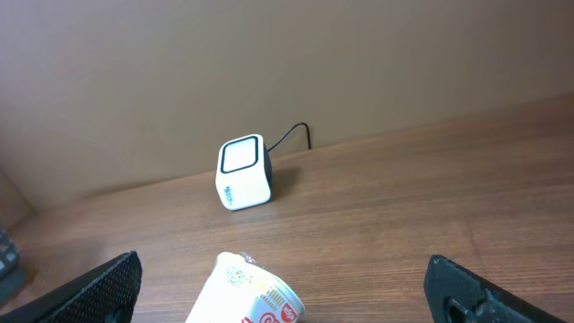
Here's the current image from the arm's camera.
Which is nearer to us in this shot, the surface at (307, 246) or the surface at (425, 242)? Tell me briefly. Looks like the surface at (425, 242).
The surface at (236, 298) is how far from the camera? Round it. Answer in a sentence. It's about 23 centimetres away.
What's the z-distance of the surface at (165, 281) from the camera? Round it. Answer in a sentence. I'd say 41 centimetres.
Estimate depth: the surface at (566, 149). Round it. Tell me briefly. Around 39 centimetres.
